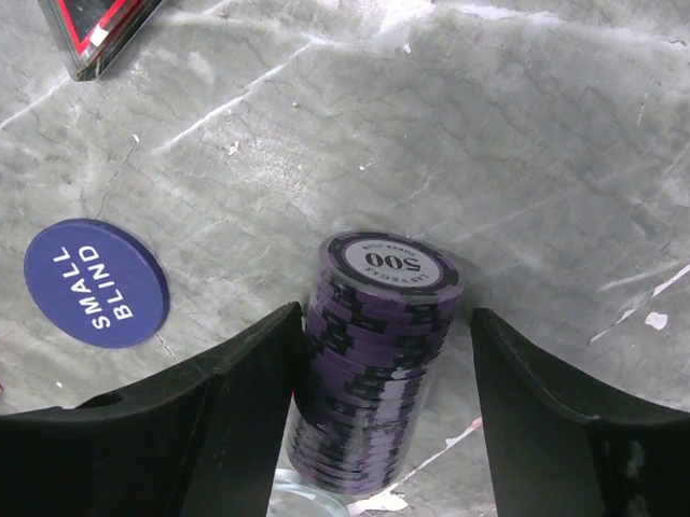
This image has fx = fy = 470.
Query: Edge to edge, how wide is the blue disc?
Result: roughly 0.048 meters
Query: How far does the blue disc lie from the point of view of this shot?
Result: roughly 0.154 meters
